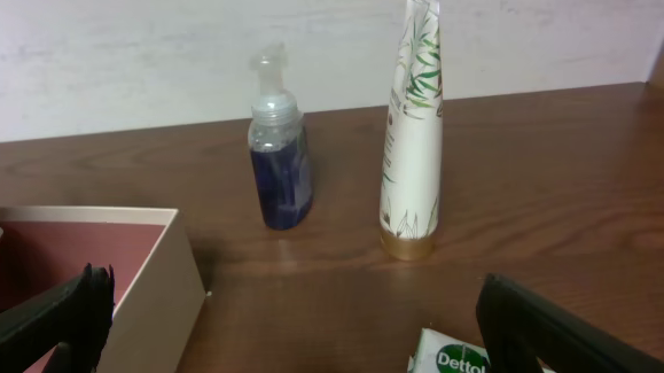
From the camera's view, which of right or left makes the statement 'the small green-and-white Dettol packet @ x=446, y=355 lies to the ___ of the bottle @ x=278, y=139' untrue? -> left
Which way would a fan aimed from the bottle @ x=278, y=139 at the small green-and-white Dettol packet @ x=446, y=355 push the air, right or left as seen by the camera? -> right
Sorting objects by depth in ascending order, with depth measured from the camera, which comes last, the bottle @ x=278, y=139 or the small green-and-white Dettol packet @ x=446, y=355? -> the bottle
